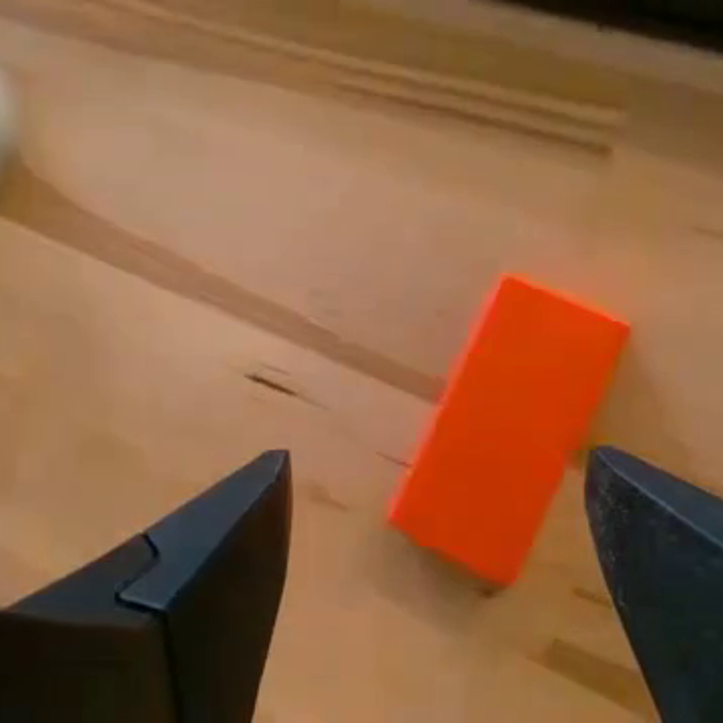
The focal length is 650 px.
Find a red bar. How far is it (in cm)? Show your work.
Location: (513, 426)
Edges: (447, 558), (570, 296)
Size in pixels = √((570 - 447)² + (558 - 296)²) = 289 px
Physical size ≈ 6.2 cm
Distance from the camera = focal length · physical size / size in pixels = 650 · 6.2 / 289 = 13.9 cm
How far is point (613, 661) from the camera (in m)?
0.144
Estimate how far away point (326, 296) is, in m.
0.170
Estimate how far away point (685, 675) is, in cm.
7.7
